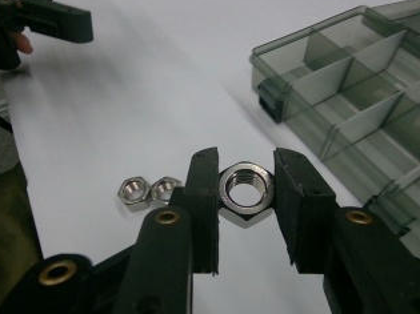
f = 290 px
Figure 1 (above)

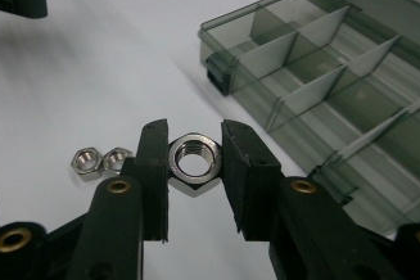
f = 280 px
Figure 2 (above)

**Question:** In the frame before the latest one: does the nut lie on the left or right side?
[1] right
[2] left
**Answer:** 2

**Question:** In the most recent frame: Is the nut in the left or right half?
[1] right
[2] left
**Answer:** 2

